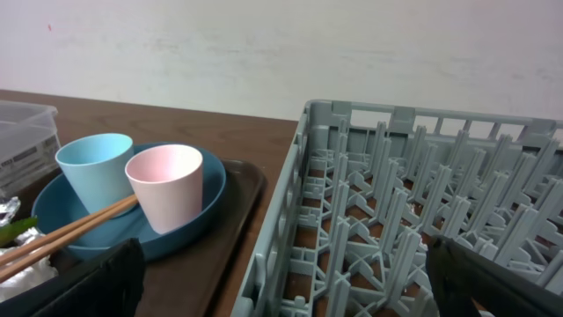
- Given the wrist camera frame, should the end effector be moved up or down to point directly at the brown serving tray located at 182,276?
- Down.
- Side offset from my fingertips to the brown serving tray located at 182,276 in mm?
- Left: 97 millimetres.
- At what distance from the camera does the light-blue cup located at 104,180 appear in mm?
- ~299 millimetres.
- What is the current distance between the fingertips and the pale-pink cup located at 164,168 in mm?
- ~265 millimetres.
- Is the gripper going to be short of the brown serving tray located at 182,276 even after moving 300 millimetres in the direction it points? Reply YES or NO.
- NO.
- What left-right shift would put the TCP in line with the light-blue cup located at 104,180 in mm?
- Left: 185 millimetres.
